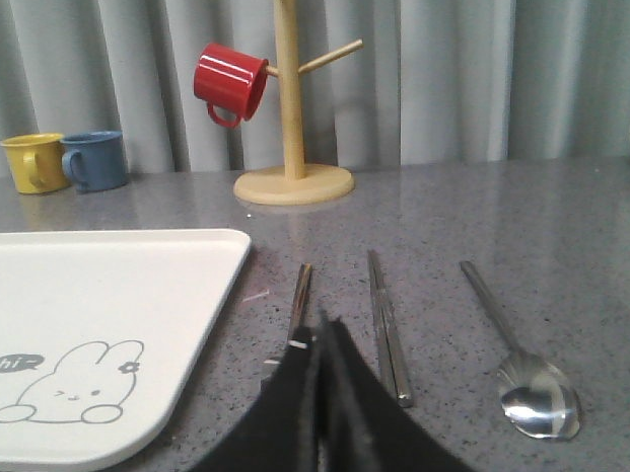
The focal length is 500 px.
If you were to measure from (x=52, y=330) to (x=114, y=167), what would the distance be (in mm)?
363

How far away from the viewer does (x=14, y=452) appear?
0.23 meters

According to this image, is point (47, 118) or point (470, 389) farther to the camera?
point (47, 118)

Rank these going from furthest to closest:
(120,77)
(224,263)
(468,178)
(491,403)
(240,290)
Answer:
1. (120,77)
2. (468,178)
3. (224,263)
4. (240,290)
5. (491,403)

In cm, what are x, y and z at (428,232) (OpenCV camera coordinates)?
(10.5, -0.3, 46.1)

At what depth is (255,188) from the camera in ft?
1.93

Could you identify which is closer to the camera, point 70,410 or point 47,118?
point 70,410

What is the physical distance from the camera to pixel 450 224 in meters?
0.48

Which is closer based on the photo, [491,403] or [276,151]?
[491,403]

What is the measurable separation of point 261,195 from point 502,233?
261mm

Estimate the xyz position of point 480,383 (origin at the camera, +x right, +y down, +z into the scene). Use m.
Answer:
(0.087, 0.077, 0.265)

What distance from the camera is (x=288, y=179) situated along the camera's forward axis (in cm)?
61.5

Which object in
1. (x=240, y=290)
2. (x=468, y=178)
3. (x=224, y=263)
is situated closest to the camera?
(x=240, y=290)

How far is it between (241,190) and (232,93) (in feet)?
0.36

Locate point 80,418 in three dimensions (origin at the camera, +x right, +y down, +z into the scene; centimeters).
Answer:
(-11.8, 9.2, 25.4)

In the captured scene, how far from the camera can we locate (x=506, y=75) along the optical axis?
2.098 ft

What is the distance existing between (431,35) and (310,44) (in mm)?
154

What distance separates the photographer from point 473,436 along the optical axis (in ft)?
0.76

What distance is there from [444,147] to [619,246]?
314 mm

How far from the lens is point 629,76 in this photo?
635mm

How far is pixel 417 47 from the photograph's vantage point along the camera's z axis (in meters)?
0.63

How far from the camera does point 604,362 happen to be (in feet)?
0.90

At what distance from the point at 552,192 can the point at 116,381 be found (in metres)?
0.47
